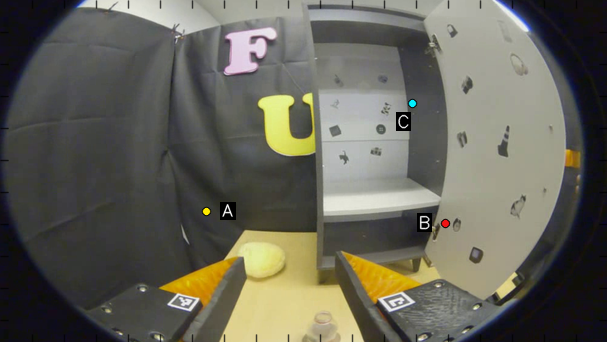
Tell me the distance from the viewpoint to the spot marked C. 61.4 cm, roughly.
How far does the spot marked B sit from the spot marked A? Looks like 104.8 cm.
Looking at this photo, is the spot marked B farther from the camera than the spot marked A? No.
